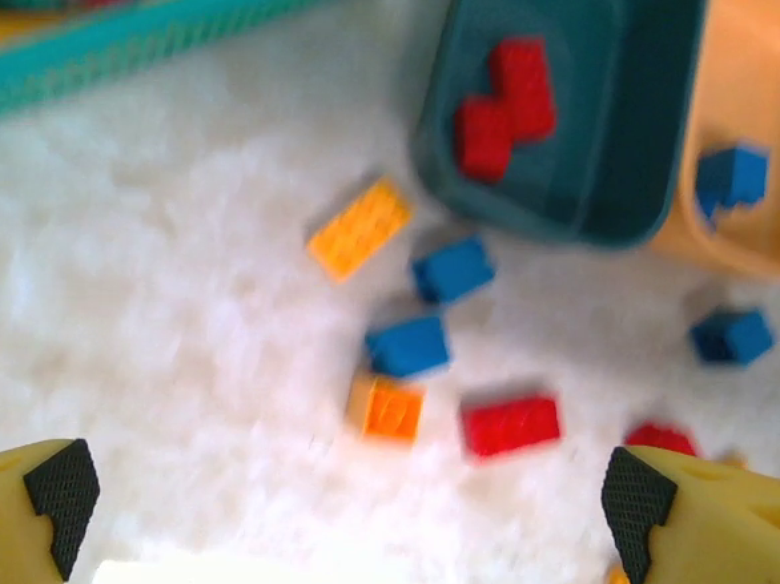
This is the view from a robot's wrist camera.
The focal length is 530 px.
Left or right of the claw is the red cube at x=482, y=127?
Pretty sure it's right.
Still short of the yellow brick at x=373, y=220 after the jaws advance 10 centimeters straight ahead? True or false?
True
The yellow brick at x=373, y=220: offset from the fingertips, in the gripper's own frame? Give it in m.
Move the gripper 0.015 meters to the right, 0.037 meters down and 0.235 meters forward.
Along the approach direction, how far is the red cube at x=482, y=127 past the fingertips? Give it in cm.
Looks like 28.2 centimeters.
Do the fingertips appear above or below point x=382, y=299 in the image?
The fingertips appear below point x=382, y=299 in the image.
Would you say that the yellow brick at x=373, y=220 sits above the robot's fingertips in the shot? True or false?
True.
